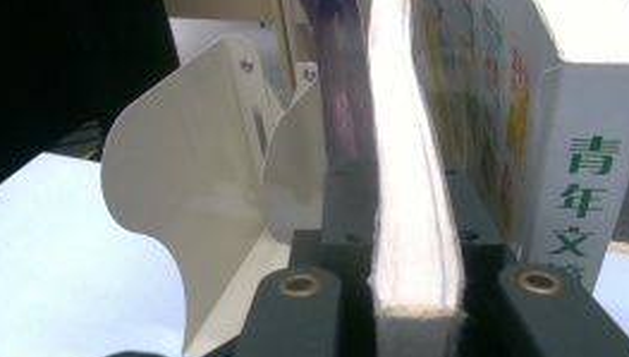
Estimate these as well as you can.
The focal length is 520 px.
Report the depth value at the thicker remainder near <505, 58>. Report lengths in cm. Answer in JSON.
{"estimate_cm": 14.0}
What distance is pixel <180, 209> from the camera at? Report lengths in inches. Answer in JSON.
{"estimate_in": 13.3}
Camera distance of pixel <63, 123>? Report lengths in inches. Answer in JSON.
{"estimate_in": 64.1}
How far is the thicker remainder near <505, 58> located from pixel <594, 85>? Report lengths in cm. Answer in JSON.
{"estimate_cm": 5.6}
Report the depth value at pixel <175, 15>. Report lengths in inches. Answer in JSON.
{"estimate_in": 70.6}
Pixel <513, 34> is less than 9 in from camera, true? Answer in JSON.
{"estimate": true}
